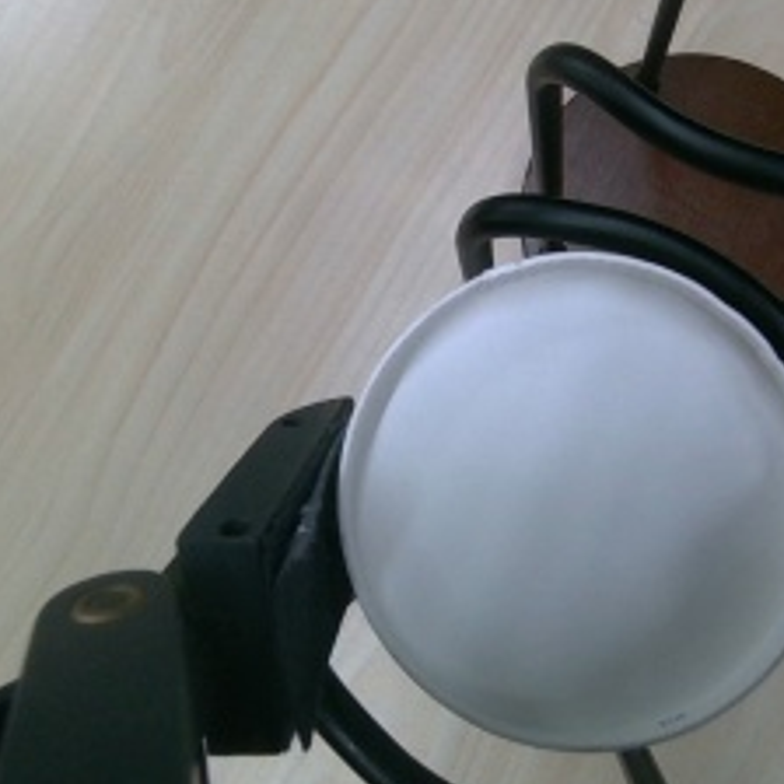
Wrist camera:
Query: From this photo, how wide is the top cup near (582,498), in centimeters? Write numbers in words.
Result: Five centimetres
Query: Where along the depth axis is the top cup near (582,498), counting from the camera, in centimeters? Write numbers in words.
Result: Eight centimetres
